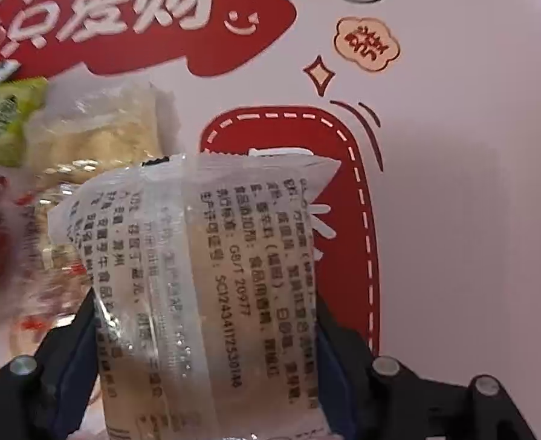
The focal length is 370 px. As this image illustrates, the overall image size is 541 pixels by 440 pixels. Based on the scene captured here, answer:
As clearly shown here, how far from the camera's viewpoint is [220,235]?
10.1 cm

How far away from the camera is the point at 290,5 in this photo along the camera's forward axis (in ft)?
0.825

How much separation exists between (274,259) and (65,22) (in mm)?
298

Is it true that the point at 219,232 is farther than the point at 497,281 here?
No

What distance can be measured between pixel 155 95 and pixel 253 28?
0.090m

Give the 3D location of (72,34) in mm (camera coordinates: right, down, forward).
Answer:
(-160, -155, 248)

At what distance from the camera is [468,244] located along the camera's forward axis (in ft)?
0.621

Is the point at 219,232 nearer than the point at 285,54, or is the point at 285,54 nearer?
the point at 219,232

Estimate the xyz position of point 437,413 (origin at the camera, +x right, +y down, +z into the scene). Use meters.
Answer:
(0.041, 0.044, 0.071)

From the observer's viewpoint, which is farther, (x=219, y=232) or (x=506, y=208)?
(x=506, y=208)

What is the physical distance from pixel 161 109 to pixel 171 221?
5.63 inches

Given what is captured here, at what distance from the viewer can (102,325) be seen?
9.4cm

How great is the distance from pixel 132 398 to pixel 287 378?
0.045m

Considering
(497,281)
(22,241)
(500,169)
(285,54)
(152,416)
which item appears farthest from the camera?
(285,54)

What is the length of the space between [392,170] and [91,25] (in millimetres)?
259

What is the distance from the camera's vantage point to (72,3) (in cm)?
26.5

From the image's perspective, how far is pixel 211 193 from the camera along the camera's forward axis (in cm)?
10.6

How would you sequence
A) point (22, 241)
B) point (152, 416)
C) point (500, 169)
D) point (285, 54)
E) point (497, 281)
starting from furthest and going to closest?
1. point (285, 54)
2. point (500, 169)
3. point (497, 281)
4. point (22, 241)
5. point (152, 416)

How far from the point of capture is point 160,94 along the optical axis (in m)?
0.223

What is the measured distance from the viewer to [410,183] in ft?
0.661

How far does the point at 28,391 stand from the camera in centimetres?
6.2

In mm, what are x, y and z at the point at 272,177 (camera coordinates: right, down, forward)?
(1, -13, 111)

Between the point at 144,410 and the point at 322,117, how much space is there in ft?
0.599
